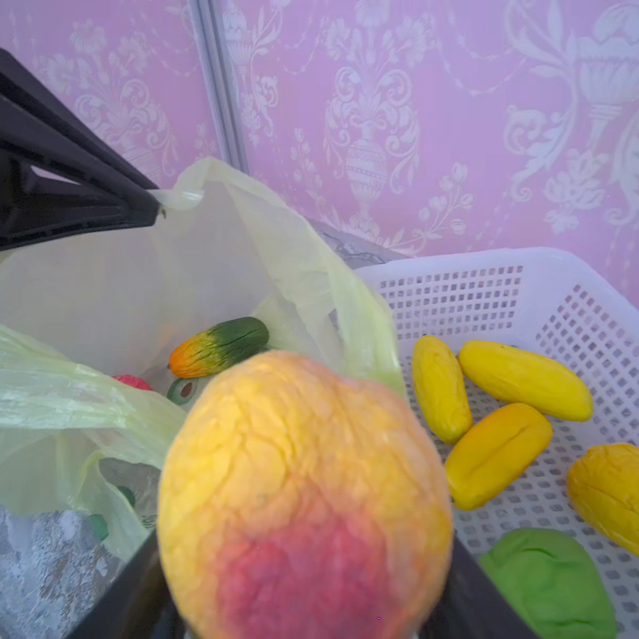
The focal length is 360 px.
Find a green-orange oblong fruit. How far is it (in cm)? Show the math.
Position in the image: (225, 344)
Opposite edges: (172, 371), (264, 325)
Span in the image = sqrt((264 - 172)**2 + (371 - 325)**2) = 103 px
Real span ~ 12.5 cm
Distance = focal length * real span / span in the image = 360 * 12.5 / 103 = 43.7 cm
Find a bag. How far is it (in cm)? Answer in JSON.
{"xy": [37, 391], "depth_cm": 17.5}
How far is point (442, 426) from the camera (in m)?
0.34
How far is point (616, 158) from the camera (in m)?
0.37
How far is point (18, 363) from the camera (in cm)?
17.3
